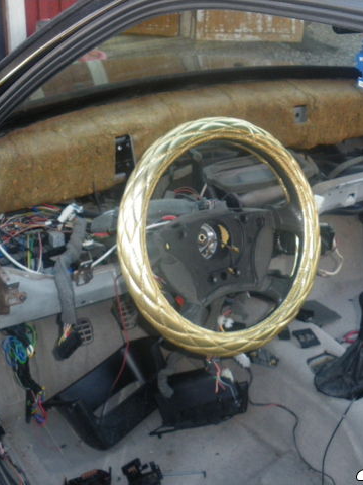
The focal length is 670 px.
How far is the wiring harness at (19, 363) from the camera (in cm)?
134.5
